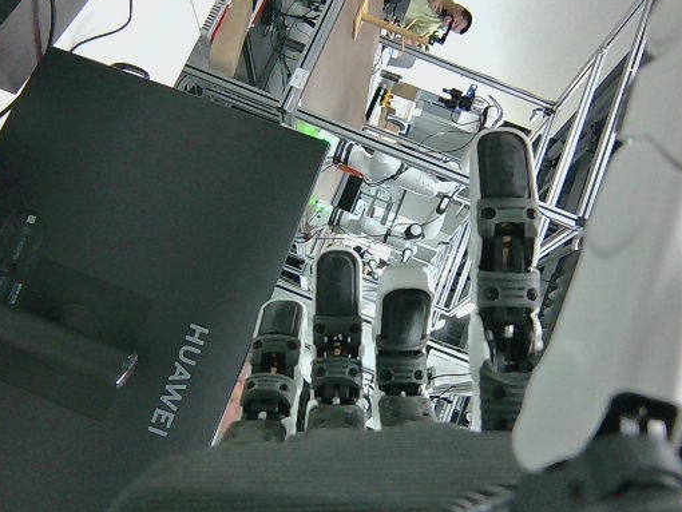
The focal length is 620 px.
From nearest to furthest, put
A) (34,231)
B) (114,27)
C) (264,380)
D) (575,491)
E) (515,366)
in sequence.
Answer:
1. (575,491)
2. (515,366)
3. (264,380)
4. (34,231)
5. (114,27)

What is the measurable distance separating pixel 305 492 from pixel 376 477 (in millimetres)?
11

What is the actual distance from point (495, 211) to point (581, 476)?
3.97 inches

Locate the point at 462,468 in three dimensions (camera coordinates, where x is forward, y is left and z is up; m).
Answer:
(0.093, -0.018, -0.032)

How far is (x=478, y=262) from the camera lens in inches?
6.93

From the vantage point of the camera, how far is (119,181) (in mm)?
615

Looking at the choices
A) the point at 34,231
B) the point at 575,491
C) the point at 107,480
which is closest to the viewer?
the point at 575,491

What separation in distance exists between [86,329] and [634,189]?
22.67 inches

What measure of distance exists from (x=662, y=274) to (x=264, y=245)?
530 millimetres

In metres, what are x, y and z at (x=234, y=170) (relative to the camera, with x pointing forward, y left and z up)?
(0.613, 0.104, 0.084)

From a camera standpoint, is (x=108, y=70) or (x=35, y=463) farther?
(x=108, y=70)

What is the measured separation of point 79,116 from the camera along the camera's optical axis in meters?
0.64

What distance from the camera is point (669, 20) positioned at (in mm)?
94

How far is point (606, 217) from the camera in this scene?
0.09 meters

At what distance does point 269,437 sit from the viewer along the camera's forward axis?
6.55 inches

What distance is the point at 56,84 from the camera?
645 mm

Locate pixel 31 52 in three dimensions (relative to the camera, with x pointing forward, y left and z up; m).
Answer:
(0.679, 0.333, 0.219)

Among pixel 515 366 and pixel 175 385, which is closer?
pixel 515 366

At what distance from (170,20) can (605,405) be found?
3.790ft

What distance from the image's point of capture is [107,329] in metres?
0.58

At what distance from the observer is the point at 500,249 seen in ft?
0.62

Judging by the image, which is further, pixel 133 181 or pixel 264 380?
pixel 133 181

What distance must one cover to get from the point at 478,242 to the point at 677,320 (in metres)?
0.09
